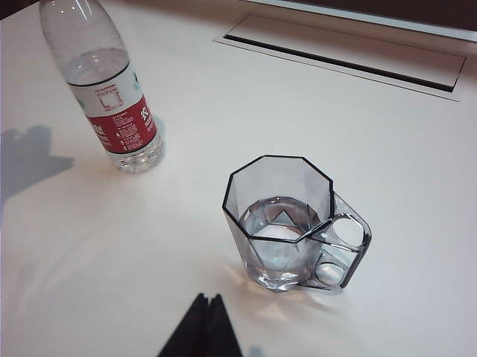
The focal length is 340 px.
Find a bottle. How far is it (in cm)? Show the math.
Pixel: (82, 36)
Edges: (73, 93), (132, 68)
Span in pixels = √((132 − 73)² + (93 − 68)²) = 64 px
True span ≈ 5.9 cm
Depth = focal length × true span / span in pixels = 340 × 5.9 / 64 = 31.3 cm
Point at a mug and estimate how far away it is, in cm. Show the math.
Pixel: (282, 207)
Edges: (241, 167), (339, 288)
Span in pixels = √((339 − 241)² + (288 − 167)²) = 156 px
True span ≈ 13.0 cm
Depth = focal length × true span / span in pixels = 340 × 13.0 / 156 = 28.3 cm
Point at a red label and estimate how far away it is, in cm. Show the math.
Pixel: (124, 132)
Edges: (99, 138), (152, 118)
Span in pixels = √((152 − 99)² + (138 − 118)²) = 57 px
True span ≈ 5.9 cm
Depth = focal length × true span / span in pixels = 340 × 5.9 / 57 = 35.2 cm
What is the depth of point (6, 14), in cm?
77.6
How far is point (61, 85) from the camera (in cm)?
54.7
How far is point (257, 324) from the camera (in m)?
0.282
